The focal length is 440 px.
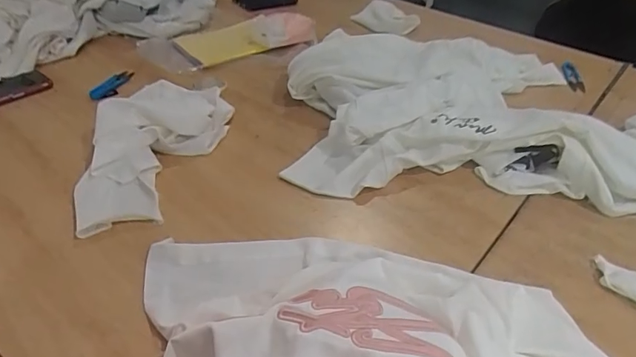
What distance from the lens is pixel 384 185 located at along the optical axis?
0.653 metres

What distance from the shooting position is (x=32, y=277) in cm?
52.1

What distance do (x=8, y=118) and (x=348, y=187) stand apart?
0.616m

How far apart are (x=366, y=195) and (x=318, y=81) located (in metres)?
0.257

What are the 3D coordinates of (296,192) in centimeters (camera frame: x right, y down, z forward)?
(-3.1, 2.0, 64.3)

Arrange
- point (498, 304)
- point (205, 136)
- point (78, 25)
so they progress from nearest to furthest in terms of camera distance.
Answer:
point (498, 304) → point (205, 136) → point (78, 25)

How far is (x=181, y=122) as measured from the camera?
2.280 feet

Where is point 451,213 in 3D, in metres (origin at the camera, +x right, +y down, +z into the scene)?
(0.186, 0.049, 0.618)

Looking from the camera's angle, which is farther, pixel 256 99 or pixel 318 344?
pixel 256 99

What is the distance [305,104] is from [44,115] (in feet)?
1.530

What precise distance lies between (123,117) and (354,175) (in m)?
0.364

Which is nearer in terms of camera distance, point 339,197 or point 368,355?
point 368,355

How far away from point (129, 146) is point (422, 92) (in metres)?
0.472

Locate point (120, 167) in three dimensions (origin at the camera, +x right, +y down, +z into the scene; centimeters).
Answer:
(-29.0, -1.6, 65.2)

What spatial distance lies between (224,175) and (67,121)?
32.3cm

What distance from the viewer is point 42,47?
94.4 centimetres

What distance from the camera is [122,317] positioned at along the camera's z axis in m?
0.482

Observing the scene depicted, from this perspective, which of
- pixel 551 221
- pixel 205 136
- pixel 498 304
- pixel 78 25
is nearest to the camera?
pixel 498 304

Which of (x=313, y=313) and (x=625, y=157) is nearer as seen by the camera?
(x=313, y=313)

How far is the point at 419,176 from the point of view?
0.673 metres

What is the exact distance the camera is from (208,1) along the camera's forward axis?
1.156 meters

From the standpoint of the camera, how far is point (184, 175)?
674 millimetres

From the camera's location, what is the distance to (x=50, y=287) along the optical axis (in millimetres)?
508
